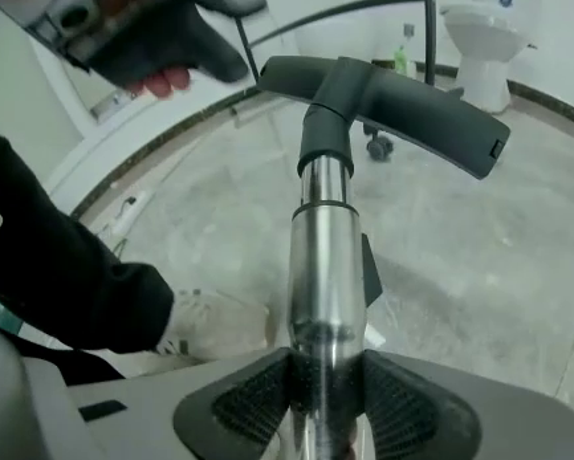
**What's the depth of the surface at (416, 253) in this frame? Tell me briefly.**
The camera is 10.6 inches from the surface at (416, 253).

**How far away does the surface at (430, 204) sit from the point where this was shot? Tell me briefly.**
It's about 12.7 inches away.

**Which one is more distant from the lens: the surface at (387, 255) or the surface at (273, 244)? Tell me briefly.**
That would be the surface at (273, 244).

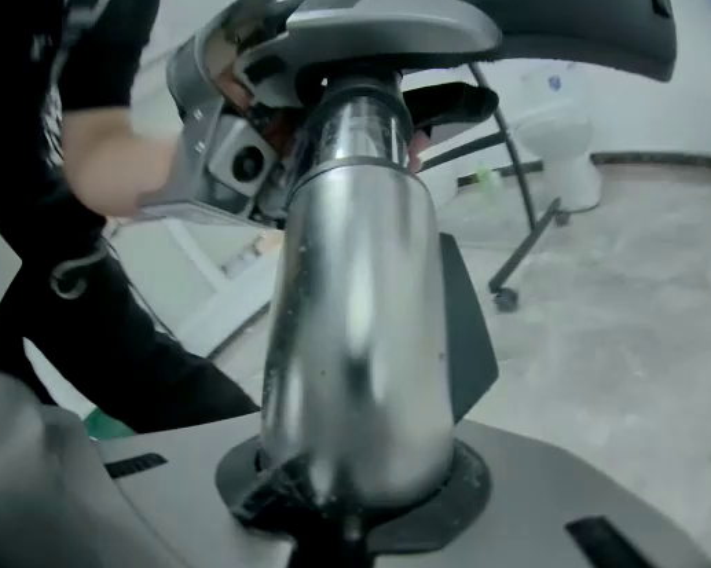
**What's the depth of the surface at (543, 325) in this frame? Tell me briefly.**
The camera is 14.9 inches from the surface at (543, 325).

**How far away does the surface at (506, 195) sit from the point where this was shot? Tell me briefly.**
It's about 42.5 inches away.

**Which one is more distant from the lens: the surface at (487, 201) or the surface at (435, 190)? Tell me briefly.**
That would be the surface at (435, 190).

